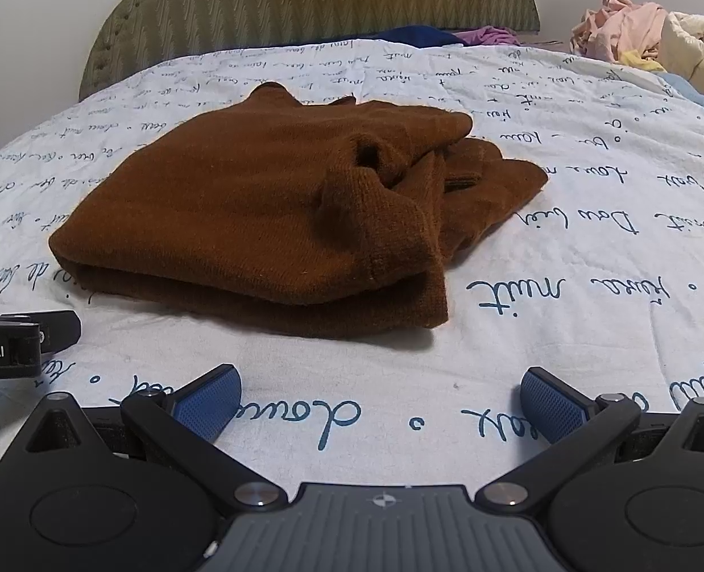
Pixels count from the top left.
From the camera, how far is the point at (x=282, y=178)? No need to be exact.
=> 21cm
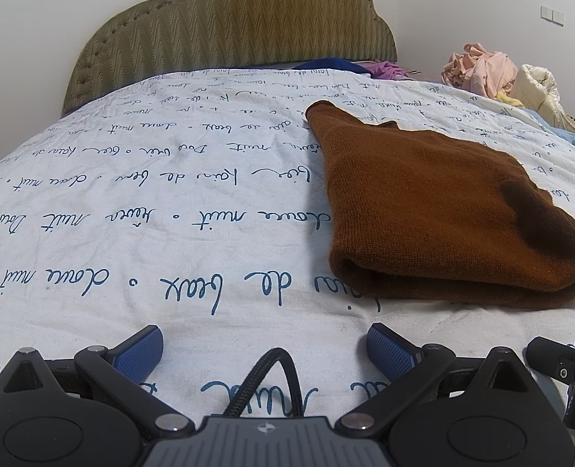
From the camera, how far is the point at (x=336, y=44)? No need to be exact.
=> 152cm
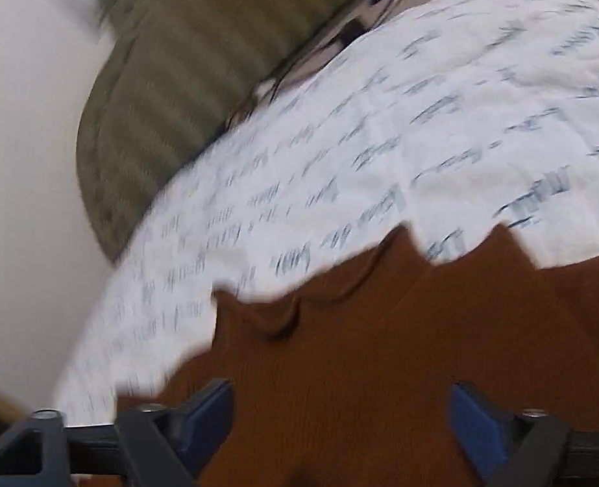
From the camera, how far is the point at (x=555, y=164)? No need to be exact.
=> 22cm
